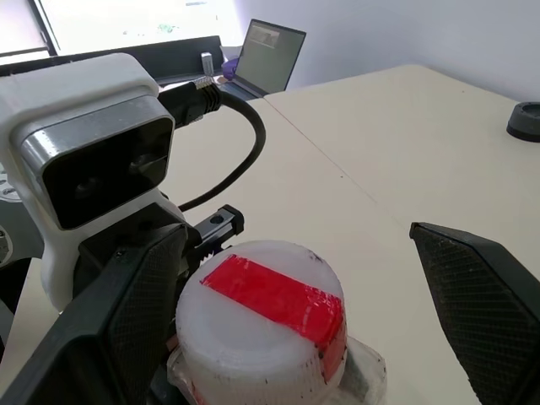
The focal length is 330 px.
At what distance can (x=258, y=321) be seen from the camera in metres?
0.08

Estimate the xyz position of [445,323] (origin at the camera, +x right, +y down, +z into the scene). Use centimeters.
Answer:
(4.5, 3.0, 8.3)

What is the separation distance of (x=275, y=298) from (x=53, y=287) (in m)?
0.10

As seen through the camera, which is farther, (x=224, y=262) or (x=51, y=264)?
(x=51, y=264)

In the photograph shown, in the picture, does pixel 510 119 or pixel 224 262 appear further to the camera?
pixel 510 119

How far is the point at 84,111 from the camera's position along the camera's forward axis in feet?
0.30

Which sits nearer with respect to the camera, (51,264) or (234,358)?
(234,358)

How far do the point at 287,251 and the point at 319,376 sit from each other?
0.03 metres

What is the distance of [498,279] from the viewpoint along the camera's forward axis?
66 mm

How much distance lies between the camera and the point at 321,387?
77 millimetres

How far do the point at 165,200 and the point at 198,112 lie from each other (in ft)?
0.14

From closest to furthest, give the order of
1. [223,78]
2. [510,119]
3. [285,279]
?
[285,279]
[510,119]
[223,78]

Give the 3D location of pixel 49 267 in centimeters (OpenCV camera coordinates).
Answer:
(-8.5, 2.5, 12.7)

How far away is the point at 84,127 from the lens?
0.290ft

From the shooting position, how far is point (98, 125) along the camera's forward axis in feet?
0.29

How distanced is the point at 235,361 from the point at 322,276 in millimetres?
30

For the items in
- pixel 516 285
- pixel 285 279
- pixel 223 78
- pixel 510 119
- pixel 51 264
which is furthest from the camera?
pixel 223 78

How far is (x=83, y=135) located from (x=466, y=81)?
30.61 inches

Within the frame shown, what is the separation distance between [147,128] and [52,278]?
78 millimetres

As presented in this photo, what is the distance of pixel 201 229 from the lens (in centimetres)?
15.4

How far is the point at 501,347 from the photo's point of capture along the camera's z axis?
2.52 inches

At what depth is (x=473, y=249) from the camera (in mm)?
74

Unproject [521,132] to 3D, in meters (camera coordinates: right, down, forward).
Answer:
(0.366, -0.104, 0.474)
